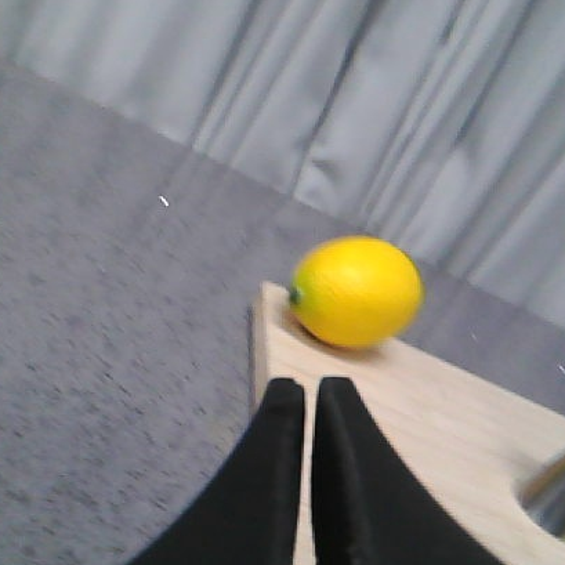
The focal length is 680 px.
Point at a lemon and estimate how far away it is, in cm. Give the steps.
Position in the image: (357, 286)
Opposite edges: (357, 236), (357, 347)
Span in the image = 347 − 236 = 111 px
Physical span ≈ 6.5 cm
Distance = focal length × physical span ÷ span in the image = 680 × 6.5 ÷ 111 = 39.8 cm
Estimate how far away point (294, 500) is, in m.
0.079
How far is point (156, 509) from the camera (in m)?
0.253
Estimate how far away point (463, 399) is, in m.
0.442
